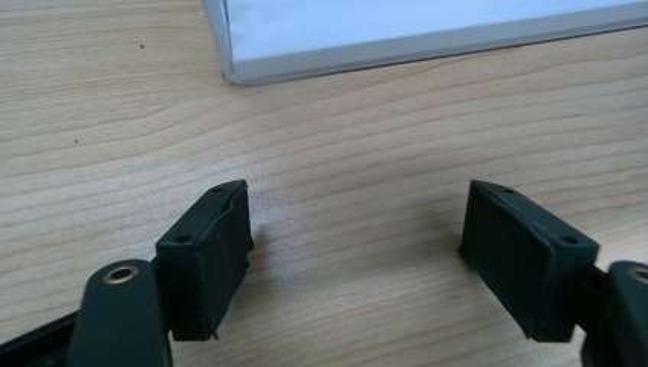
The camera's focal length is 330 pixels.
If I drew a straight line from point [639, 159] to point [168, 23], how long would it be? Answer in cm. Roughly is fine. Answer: 21 cm
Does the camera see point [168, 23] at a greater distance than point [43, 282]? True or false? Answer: True
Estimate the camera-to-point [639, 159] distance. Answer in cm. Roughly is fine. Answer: 12 cm
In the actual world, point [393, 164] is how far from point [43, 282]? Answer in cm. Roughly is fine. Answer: 12 cm
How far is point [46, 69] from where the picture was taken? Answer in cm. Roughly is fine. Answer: 15 cm
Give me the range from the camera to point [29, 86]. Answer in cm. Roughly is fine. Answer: 14 cm
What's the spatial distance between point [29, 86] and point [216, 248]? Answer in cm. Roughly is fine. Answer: 14 cm
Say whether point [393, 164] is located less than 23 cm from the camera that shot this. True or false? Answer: True
